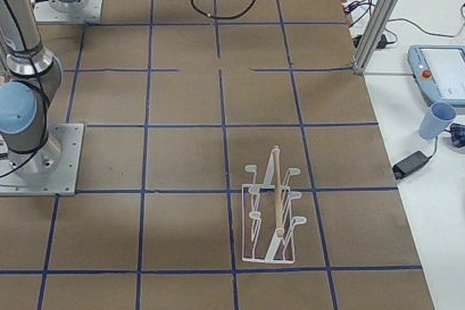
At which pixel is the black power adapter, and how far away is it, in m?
(400, 169), 1.279 m
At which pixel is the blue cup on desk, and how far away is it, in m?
(440, 114), 1.315 m
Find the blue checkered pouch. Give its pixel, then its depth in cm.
(462, 135), 133.0 cm
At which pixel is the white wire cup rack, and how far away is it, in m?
(266, 206), 1.146 m
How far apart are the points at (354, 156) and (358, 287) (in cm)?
41.0
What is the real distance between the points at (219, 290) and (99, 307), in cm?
29.7
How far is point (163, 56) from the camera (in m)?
1.453
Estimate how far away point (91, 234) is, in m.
1.117
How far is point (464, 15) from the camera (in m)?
1.683
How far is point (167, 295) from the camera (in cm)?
103.1
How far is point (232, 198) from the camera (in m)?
1.167
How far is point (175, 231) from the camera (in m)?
1.123
